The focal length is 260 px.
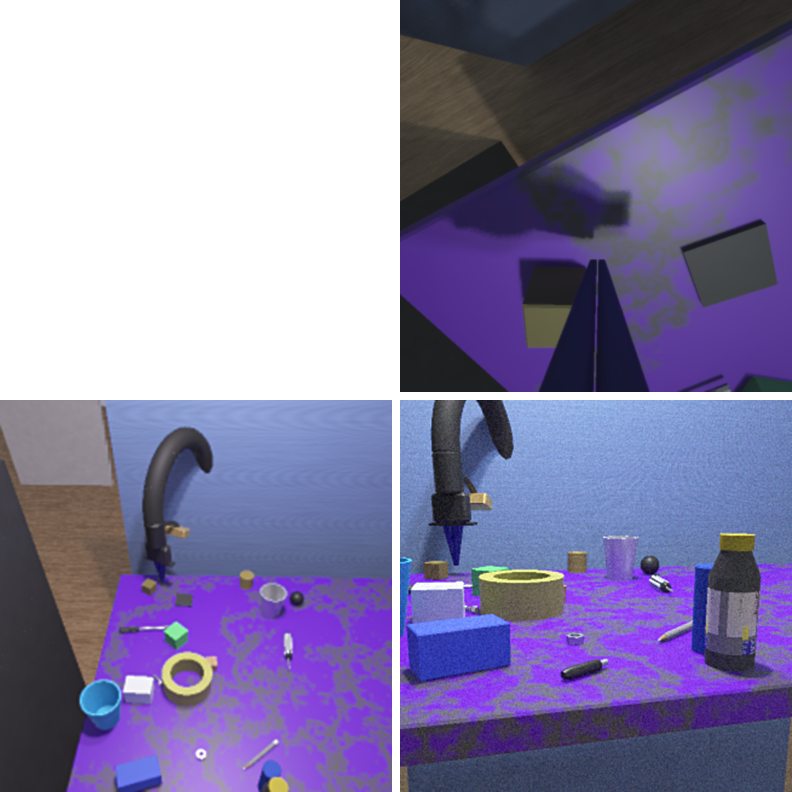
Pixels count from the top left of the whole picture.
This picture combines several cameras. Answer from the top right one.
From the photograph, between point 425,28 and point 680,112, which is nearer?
point 680,112

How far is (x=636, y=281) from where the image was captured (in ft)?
0.538

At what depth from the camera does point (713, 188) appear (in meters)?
0.138

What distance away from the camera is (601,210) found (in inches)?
5.64

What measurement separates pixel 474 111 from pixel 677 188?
3.227 feet

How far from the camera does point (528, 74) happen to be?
2.926 ft

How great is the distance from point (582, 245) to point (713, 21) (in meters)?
0.985

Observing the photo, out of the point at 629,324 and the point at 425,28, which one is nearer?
the point at 629,324

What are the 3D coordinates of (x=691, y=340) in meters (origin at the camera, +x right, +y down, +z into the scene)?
(0.070, 0.106, 0.187)

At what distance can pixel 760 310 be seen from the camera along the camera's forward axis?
0.574ft

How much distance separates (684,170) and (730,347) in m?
0.149

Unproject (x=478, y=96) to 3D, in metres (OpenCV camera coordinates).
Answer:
(-0.418, -0.354, 0.920)

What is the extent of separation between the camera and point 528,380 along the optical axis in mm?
204

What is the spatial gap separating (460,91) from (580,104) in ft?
1.384

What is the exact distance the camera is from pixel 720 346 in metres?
0.190

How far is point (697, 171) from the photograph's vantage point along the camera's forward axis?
0.134 m

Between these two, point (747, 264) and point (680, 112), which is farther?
point (747, 264)
